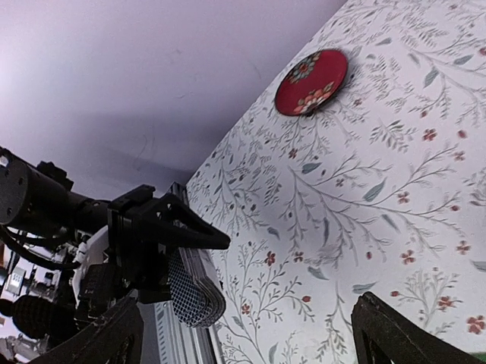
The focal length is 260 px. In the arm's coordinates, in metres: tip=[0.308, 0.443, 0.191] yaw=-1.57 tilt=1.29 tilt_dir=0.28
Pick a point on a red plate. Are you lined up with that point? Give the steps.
Red plate: pixel (314, 80)
Where the gripper would land if lowered straight down: (381, 329)
Offset right in the picture: about 0.027 m (measured in the arm's xy plane; from this camera angle, the point appears left of the landing spot)
Offset up in the picture: about 0.396 m
Picture right, in the arm's axes = (cos(yaw), sin(yaw)) = (cos(-1.57), sin(-1.57)) = (0.001, -1.000)
Picture up, in the arm's axes = (-sin(yaw), cos(yaw)) = (1.000, 0.001)
Move = offset right * picture right + offset up * picture up = 0.027 * (0.001, -1.000) + 0.396 * (1.000, 0.001) = (0.396, -0.027) m
Goal = tip + move = (0.308, 0.443) + (0.396, -0.027) = (0.704, 0.416) m
Length of the move = sqrt(0.396^2 + (-0.027)^2) = 0.397 m
Lined up (within 0.02 m)? 0.397 >= 0.02, so no
